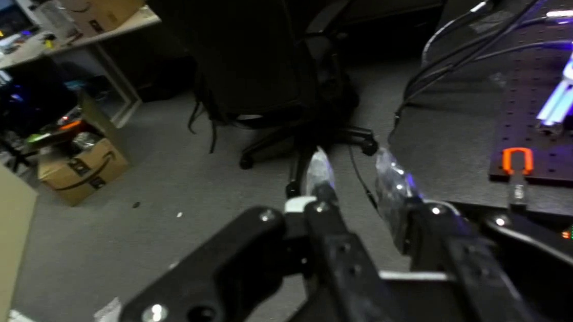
(1) What's the extra depth of the cardboard box at column 84, row 169 beyond the point at column 287, row 98, in feet? Just the number.
Solution: 2.9
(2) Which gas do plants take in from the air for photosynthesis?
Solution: Carbon dioxide
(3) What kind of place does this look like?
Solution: It looks like a cluttered office or lab with a grey floor.
(4) How far is it from the cardboard box at column 84, row 169 over to the point at column 448, row 283, in feet? Just the number.
Solution: 8.0
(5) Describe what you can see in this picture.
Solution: A dark robot gripper with clear-looking tips is in front of a black office chair on a grey floor, with cardboard boxes on the left and cables and a perforated board on the right.
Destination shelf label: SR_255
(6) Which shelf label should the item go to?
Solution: The item should go to the shelf labelled SR_255.
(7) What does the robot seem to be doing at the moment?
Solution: Holding its gripper open, not grasping anything
